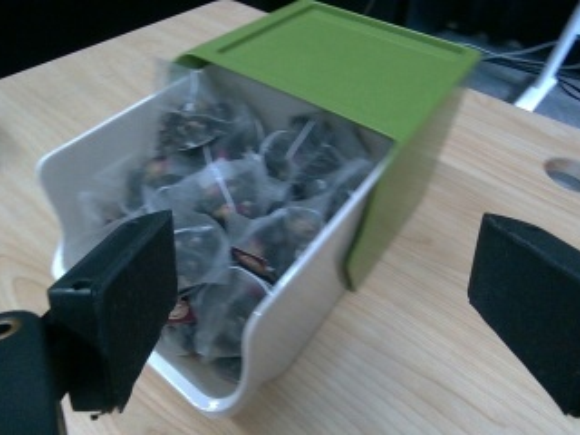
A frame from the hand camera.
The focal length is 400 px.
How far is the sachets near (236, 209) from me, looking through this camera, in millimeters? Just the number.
198
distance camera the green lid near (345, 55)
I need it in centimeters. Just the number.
24.5
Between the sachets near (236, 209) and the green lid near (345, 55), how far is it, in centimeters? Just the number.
12.4
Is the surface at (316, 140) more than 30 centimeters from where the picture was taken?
Nope.
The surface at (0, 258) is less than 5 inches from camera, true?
Nope.
